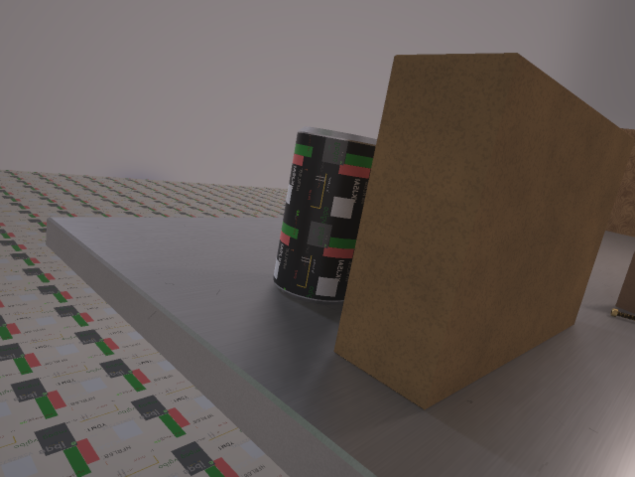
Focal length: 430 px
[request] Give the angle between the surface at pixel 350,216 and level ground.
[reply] About 90 deg.
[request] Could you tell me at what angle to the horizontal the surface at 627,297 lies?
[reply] About 90 deg.
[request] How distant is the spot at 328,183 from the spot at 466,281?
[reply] About 5 in.
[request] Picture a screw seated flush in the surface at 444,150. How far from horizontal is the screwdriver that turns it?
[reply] About 0 deg.
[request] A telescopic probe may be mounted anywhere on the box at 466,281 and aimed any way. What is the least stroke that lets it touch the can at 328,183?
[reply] About 2 in.
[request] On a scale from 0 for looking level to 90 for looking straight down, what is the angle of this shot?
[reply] About 12 deg.
